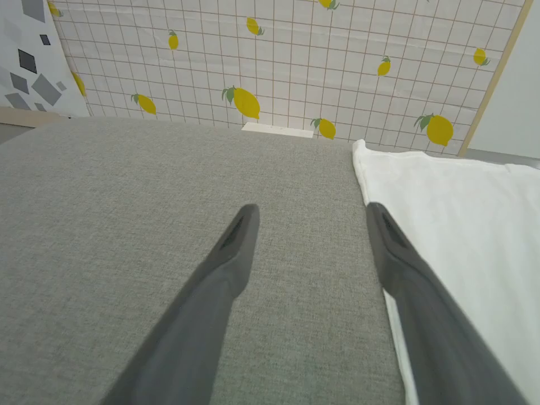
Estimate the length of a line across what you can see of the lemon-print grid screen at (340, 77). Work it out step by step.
Real span ≈ 127.3 cm
Opposite edges: (80, 77), (498, 77)
Span in pixels = 498 - 80 = 418 px
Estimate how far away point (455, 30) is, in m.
0.668
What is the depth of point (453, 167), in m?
0.318
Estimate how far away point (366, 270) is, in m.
0.189
